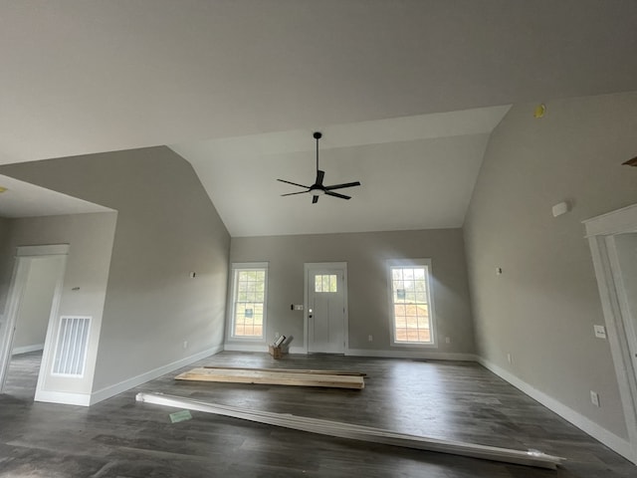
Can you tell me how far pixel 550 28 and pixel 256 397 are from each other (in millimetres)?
4358

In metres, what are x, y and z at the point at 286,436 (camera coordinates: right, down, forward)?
(-0.33, 2.01, 2.70)

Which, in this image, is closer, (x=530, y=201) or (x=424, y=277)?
(x=530, y=201)

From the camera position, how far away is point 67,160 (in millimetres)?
3174

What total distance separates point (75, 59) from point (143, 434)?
326 cm

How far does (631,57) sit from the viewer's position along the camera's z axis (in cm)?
123

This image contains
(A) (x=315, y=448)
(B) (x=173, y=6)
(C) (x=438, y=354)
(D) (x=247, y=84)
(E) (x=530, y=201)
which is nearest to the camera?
(B) (x=173, y=6)

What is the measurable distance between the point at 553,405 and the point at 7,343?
7387 millimetres

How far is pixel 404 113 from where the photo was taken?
5.65ft

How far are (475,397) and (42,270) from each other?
9.44 metres

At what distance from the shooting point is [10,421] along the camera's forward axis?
2.95 m

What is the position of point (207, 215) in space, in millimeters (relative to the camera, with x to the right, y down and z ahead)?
(-2548, -537, 6094)

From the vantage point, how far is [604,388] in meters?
2.53

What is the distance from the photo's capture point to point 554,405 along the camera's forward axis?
318 cm

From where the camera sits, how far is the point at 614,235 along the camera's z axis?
244 cm

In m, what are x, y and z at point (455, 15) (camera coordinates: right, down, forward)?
(0.55, -0.90, 1.07)

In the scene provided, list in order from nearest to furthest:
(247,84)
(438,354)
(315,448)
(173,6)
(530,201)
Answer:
(173,6)
(247,84)
(315,448)
(530,201)
(438,354)

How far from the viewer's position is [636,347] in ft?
7.45

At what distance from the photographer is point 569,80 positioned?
1.37m

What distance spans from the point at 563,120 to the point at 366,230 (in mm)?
4128

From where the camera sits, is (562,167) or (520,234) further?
(520,234)

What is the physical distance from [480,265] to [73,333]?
679cm

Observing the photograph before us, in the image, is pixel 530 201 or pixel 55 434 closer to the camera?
pixel 55 434
